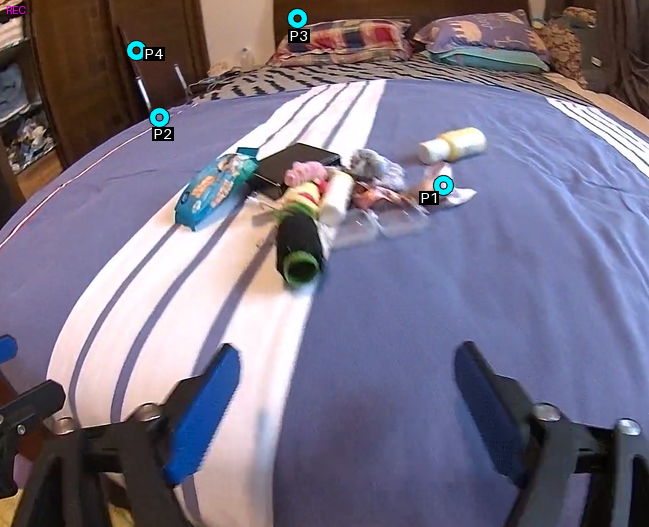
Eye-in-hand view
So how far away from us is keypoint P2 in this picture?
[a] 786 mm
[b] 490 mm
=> [a] 786 mm
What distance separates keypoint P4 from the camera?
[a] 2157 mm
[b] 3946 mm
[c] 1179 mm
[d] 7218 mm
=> [c] 1179 mm
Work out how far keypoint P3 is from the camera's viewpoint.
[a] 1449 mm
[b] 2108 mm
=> [a] 1449 mm
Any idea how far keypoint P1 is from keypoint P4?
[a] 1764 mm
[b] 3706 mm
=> [a] 1764 mm
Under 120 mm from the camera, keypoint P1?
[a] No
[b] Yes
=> [a] No
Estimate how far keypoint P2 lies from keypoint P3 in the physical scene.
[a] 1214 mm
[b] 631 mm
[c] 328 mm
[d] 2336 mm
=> [a] 1214 mm
